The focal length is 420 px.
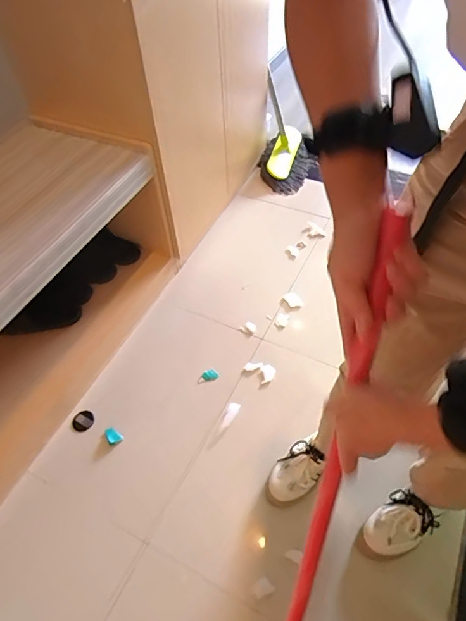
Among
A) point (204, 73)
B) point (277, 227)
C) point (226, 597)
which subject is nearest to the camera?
point (226, 597)

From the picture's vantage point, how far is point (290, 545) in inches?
36.50

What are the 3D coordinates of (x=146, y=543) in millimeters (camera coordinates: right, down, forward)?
(-189, 510, 928)

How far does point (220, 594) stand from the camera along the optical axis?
86.2 centimetres

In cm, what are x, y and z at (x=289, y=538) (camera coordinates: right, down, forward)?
(12.4, 50.1, 93.3)

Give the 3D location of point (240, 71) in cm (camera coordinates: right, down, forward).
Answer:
(2.5, -81.3, 144.0)

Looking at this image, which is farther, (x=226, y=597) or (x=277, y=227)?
(x=277, y=227)

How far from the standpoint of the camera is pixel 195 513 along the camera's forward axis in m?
0.943

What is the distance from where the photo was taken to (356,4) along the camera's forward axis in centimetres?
33.1

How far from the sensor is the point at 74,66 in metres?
1.338

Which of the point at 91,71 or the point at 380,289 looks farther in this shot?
the point at 91,71

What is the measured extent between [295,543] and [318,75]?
2.994 feet

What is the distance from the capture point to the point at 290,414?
1.110 m

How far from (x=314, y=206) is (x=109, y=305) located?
2.863 ft

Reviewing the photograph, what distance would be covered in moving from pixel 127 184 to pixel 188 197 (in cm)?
38.0

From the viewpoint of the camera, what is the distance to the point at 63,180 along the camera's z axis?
3.315 ft

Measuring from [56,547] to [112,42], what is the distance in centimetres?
148.6

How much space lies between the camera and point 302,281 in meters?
1.392

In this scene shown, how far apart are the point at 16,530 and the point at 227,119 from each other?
4.438 feet

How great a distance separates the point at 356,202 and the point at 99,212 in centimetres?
77.3

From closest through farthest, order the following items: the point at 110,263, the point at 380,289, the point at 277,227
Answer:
the point at 380,289
the point at 110,263
the point at 277,227

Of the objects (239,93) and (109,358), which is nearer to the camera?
(109,358)

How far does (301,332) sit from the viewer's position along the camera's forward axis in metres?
1.280
